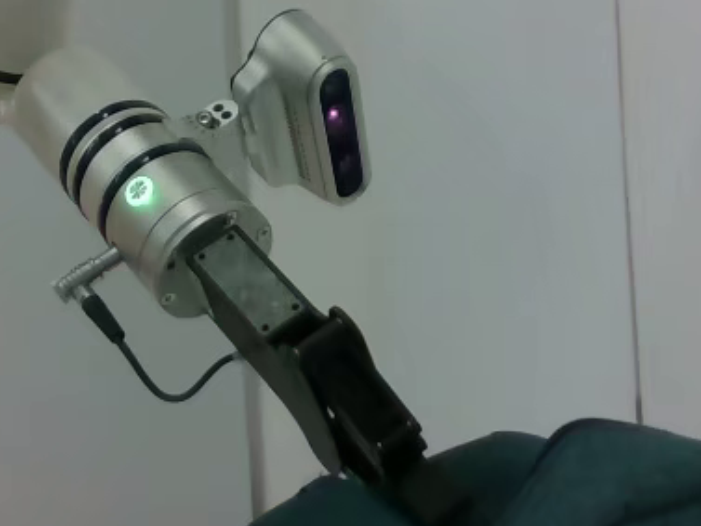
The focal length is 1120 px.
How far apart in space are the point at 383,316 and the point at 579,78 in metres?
0.360

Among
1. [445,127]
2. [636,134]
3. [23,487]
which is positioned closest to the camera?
[636,134]

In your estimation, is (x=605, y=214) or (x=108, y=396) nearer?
(x=605, y=214)

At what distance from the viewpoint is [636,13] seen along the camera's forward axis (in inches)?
27.99

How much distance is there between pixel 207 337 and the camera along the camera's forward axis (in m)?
1.436

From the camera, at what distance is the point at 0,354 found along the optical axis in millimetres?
1377

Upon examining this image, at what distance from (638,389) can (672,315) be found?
62mm

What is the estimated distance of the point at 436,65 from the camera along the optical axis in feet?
3.066

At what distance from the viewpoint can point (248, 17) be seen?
53.65 inches

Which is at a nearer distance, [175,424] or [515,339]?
[515,339]

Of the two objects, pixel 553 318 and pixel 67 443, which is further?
pixel 67 443

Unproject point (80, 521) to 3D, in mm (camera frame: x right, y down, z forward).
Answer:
(-340, 327, 1400)

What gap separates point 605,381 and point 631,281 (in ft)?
0.248

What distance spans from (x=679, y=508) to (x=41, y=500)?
121.0 centimetres

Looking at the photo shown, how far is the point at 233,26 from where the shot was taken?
56.16 inches

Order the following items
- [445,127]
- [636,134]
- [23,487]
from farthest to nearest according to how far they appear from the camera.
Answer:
[23,487] > [445,127] > [636,134]

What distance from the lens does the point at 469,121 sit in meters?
0.896

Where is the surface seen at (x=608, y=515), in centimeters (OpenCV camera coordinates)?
(6.7, 6.6, 29.7)

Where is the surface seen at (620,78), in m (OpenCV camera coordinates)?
(0.169, -0.116, 0.729)

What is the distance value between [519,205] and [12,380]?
31.11 inches

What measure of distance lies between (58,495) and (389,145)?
0.676 m

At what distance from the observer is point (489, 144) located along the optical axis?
0.870 meters

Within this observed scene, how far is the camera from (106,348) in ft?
4.613
